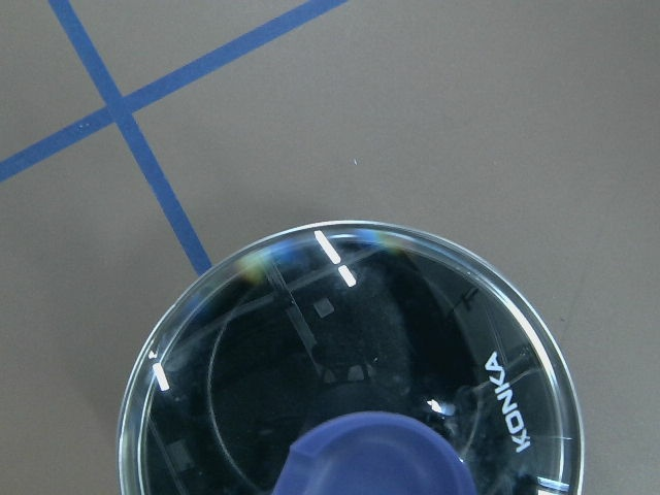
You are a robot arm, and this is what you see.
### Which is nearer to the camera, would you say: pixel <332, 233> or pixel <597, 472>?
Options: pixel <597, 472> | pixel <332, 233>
pixel <332, 233>

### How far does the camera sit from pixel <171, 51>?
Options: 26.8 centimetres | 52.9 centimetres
26.8 centimetres

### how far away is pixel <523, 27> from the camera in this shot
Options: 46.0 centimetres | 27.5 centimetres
27.5 centimetres

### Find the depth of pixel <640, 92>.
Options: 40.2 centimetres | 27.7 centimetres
27.7 centimetres

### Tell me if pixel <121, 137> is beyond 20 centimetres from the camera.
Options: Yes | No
Yes

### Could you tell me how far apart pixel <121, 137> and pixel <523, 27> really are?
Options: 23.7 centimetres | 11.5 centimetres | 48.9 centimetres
23.7 centimetres

